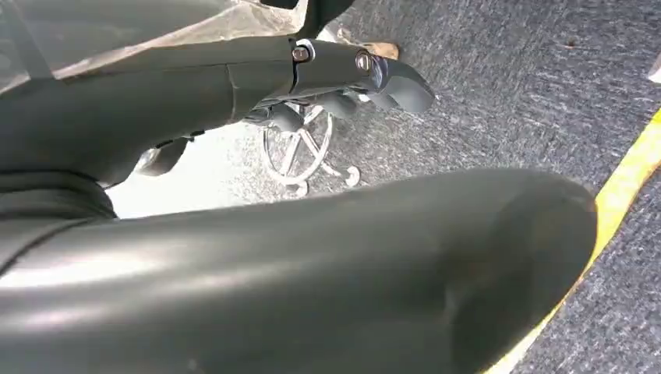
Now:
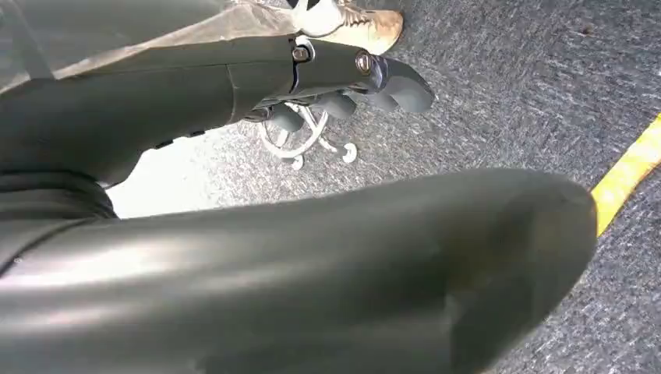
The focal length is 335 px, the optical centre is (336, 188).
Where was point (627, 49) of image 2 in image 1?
[614, 57]
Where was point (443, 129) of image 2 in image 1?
[442, 147]
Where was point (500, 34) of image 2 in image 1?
[490, 52]
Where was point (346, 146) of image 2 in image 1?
[349, 169]
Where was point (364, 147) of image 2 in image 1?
[366, 170]
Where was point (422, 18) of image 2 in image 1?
[415, 42]
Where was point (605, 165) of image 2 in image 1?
[606, 170]
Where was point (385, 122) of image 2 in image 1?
[385, 144]
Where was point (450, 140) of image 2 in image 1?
[450, 157]
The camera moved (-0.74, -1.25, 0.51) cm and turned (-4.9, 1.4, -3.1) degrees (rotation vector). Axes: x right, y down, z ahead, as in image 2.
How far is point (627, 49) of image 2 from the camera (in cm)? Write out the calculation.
In image 1: (614, 57)
Lens distortion: small
Corrected for the turn = (614, 57) rotated by (4.9, -1.4, 3.1) degrees = (618, 41)
Shift in x = 618 - 627 = -9 px, too small to triangulate
Depth ≈ 43.8 cm
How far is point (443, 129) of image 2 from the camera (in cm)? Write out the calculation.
In image 1: (442, 147)
Lens distortion: small
Corrected for the turn = (442, 147) rotated by (4.9, -1.4, 3.1) degrees = (437, 124)
Shift in x = 437 - 443 = -6 px, too small to triangulate
Depth ≈ 61.0 cm
